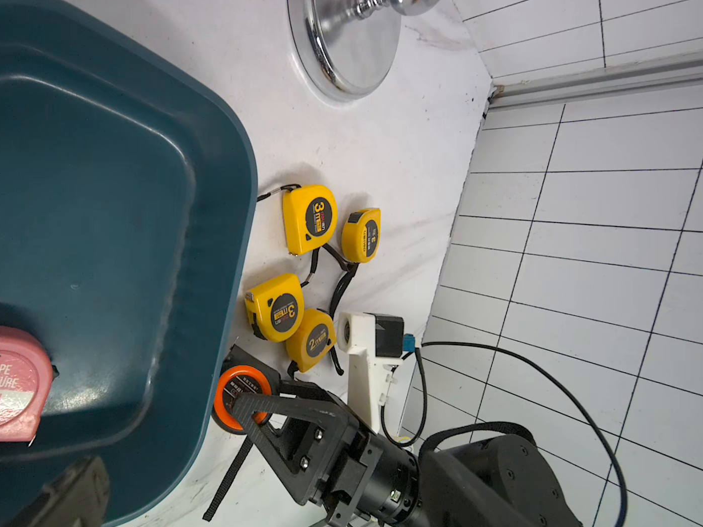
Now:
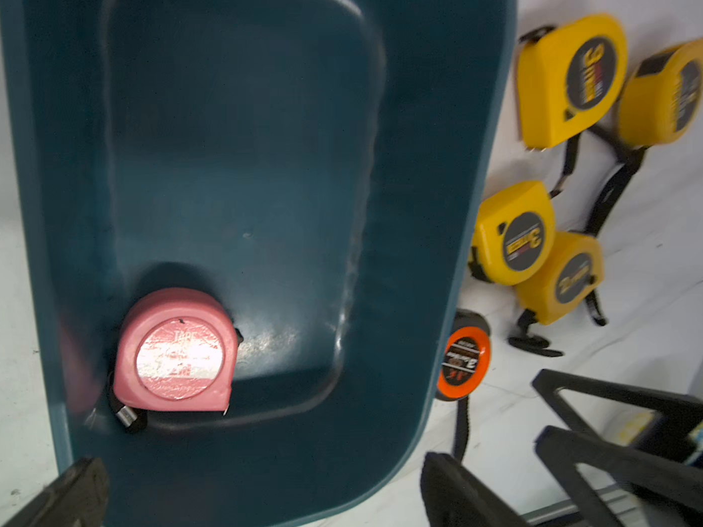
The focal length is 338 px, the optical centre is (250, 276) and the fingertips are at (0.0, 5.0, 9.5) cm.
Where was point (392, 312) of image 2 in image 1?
[188, 355]
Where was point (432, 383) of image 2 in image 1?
[208, 406]
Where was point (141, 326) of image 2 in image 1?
out of view
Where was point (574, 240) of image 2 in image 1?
[316, 315]
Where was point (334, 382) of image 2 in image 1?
[142, 416]
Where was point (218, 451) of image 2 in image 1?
[14, 486]
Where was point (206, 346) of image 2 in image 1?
[20, 378]
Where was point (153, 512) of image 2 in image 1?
out of view
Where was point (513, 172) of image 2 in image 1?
[283, 266]
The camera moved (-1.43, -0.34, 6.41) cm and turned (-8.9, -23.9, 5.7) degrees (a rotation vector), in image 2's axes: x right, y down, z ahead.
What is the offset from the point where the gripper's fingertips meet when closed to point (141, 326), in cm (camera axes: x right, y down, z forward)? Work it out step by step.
In image 1: out of view, so can't triangulate
Depth ≈ 15.5 cm
Right of the camera ≈ -5.0 cm
Down from the camera ≈ 2.1 cm
Offset = (right, down, depth) − fingertips = (-5.0, 2.1, 15.5) − (0.0, 5.0, 9.5) = (-5.0, -2.9, 6.0) cm
Between the fingers? no
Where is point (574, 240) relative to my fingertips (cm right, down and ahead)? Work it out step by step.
In image 1: (316, 315)
Lens distortion: small
Corrected for the turn = (316, 315) rotated by (8.9, 23.9, -5.7) degrees = (487, 248)
Shift in x = 487 − 574 = -87 px
Pixels from centre = 487 − 250 = 237 px
Depth = (focal length × move right − pixels from centre × move ahead) / shift = (338 × (-1.43) − 237 × 6.41) / (-87) = (-483.34 − 1519.17) / (-87) = -2002.51 / (-87) = 23.0 cm
Right of the camera ≈ 22.1 cm
Down from the camera ≈ -2.3 cm
Offset = (right, down, depth) − fingertips = (22.1, -2.3, 23.0) − (0.0, 5.0, 9.5) = (22.1, -7.3, 13.5) cm
Between the fingers? no
